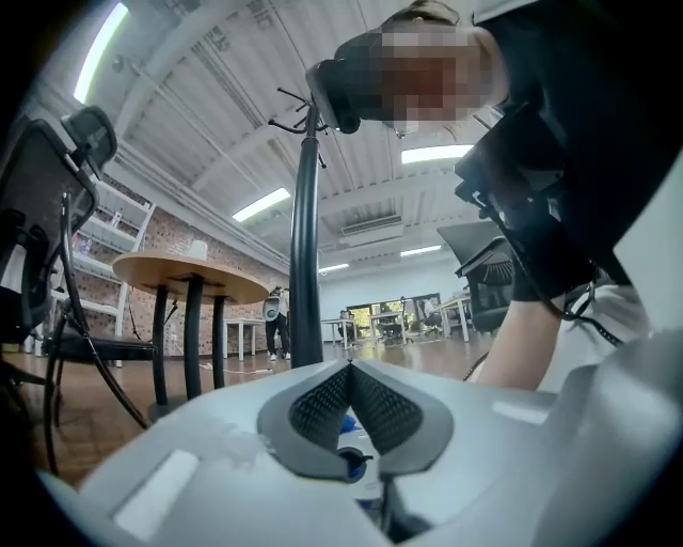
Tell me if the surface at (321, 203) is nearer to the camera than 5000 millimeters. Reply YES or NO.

YES

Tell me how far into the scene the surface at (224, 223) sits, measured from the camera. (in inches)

about 103.3 inches

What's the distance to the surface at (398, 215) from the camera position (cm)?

about 351.8 centimeters

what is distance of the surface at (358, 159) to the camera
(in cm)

about 226.9 centimeters

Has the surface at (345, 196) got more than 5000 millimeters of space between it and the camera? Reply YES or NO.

NO

